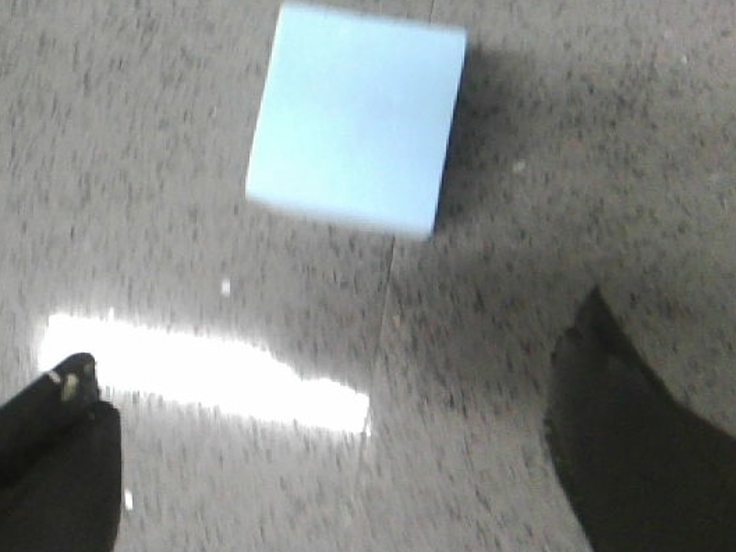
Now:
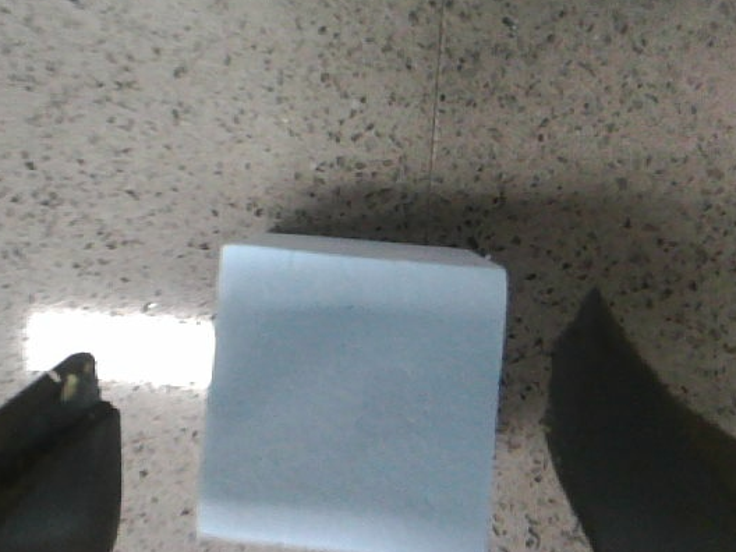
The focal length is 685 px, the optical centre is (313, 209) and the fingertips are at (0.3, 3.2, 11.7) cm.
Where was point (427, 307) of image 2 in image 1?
[411, 55]
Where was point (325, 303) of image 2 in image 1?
[344, 49]
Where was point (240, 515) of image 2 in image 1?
[275, 185]
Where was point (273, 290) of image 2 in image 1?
[310, 39]
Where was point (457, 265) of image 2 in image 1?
[434, 30]
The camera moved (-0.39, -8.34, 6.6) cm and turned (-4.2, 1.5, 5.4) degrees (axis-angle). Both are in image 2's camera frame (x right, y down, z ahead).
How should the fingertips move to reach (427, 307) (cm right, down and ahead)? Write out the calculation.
Same point in image 1: (411, 55)
Lens distortion: small
Without the rotation = (411, 55) rotated by (4.2, -1.5, -5.4) degrees = (377, -6)
Disparity in y = -6 - 307 = -313 px
Pixels from centre = -6 - 209 = -215 px
Depth = (focal length * move down - pixels from centre * move ahead) / disparity = (685 * (-8.34) - (-215) * 6.6) / (-313) = (-5712.9 - (-1419)) / (-313) = -4293.9 / (-313) = 13.7 cm
Right of the camera = (x - centre x) * depth / focal length = (427 - 313) * 13.7 / 685 = 2.3 cm
Down from the camera = (y - centre y) * depth / focal length = (307 - 209) * 13.7 / 685 = 2.0 cm
From the fingertips = (right, down, depth) - fingertips = (2.3, 2.0, 13.7) - (0.3, 3.2, 11.7) = (2.0, -1.2, 2.0) cm
If I closed now, would that point be between the fingertips? no
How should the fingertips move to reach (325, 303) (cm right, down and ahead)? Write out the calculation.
Same point in image 1: (344, 49)
Lens distortion: small
Without the rotation = (344, 49) rotated by (4.2, -1.5, -5.4) degrees = (309, -6)
Disparity in y = -6 - 303 = -309 px
Pixels from centre = -6 - 209 = -215 px
Depth = (focal length * move down - pixels from centre * move ahead) / disparity = (685 * (-8.34) - (-215) * 6.6) / (-309) = (-5712.9 - (-1419)) / (-309) = -4293.9 / (-309) = 13.9 cm
Right of the camera = (x - centre x) * depth / focal length = (325 - 313) * 13.9 / 685 = 0.2 cm
Down from the camera = (y - centre y) * depth / focal length = (303 - 209) * 13.9 / 685 = 1.9 cm
From the fingertips = (right, down, depth) - fingertips = (0.2, 1.9, 13.9) - (0.3, 3.2, 11.7) = (-0.1, -1.3, 2.2) cm
If I closed now, would that point be between the fingertips? no
